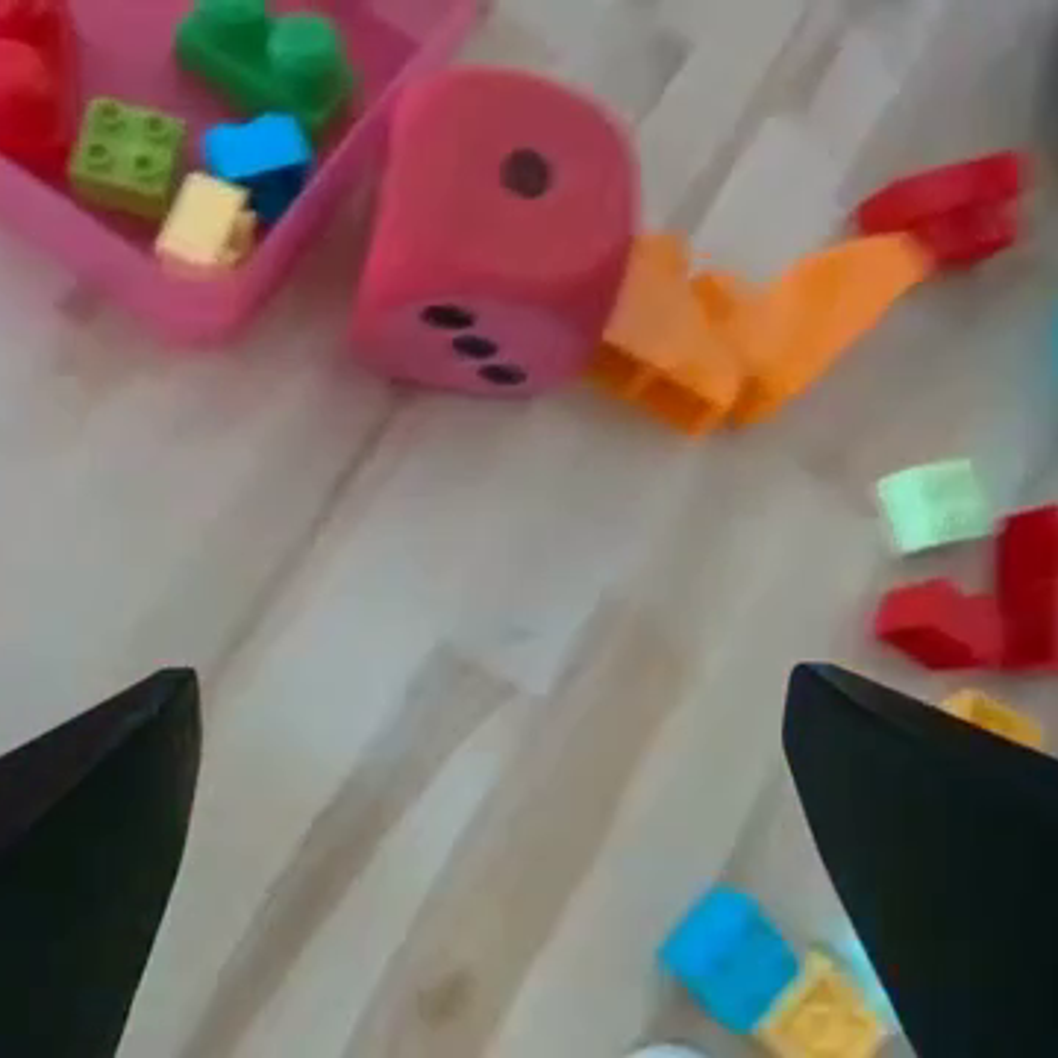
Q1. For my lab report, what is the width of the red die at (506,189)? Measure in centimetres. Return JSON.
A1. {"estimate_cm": 7.6}

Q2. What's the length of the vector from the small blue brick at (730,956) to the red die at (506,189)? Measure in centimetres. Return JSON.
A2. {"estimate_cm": 25.3}

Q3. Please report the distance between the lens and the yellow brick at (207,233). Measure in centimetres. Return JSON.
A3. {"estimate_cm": 31.6}

